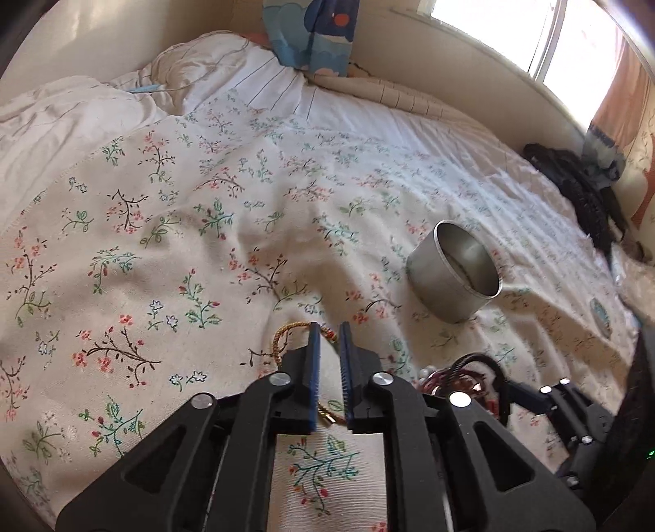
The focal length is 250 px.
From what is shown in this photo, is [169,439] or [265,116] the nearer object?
[169,439]

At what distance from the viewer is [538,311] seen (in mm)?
241

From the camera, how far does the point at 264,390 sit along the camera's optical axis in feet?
0.23

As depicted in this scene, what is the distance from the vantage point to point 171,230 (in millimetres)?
186

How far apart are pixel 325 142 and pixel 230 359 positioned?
0.39m

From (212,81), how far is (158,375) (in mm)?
561

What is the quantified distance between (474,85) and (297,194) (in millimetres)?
1064

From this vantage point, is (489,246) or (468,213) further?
(468,213)

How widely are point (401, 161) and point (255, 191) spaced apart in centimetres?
30.3

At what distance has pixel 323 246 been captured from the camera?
22.0 cm

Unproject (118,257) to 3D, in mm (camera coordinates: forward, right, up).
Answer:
(143, -155, 7)

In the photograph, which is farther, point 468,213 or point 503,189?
point 503,189

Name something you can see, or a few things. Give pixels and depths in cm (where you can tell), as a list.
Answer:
- rumpled white duvet (82, 110)
- floral bedspread (163, 245): 17.4 cm

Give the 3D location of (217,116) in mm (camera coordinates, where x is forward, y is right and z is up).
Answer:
(387, -204, 285)

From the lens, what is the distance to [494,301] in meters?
0.26

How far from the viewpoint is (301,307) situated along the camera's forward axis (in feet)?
0.62

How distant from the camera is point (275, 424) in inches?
2.53

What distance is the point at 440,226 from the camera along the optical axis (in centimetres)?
24.5
